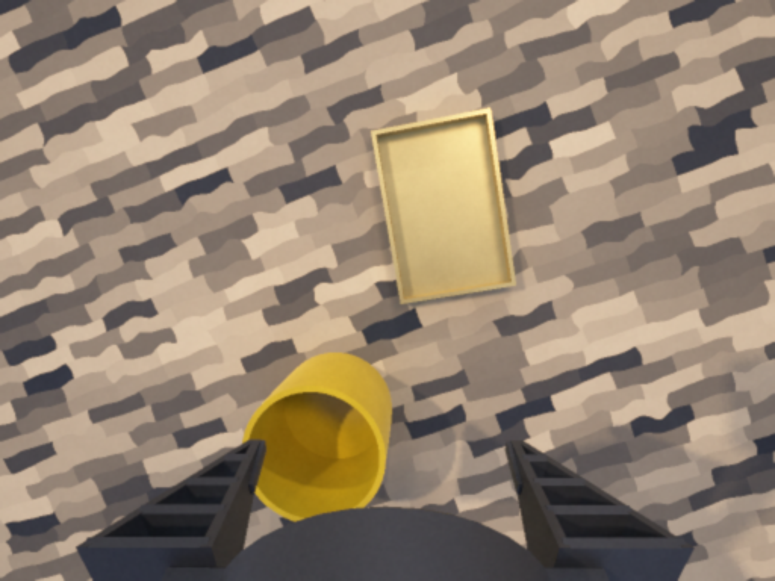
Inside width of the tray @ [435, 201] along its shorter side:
5.8 centimetres
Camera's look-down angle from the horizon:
82°
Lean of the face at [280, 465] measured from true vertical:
0°
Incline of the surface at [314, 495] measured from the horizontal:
90°
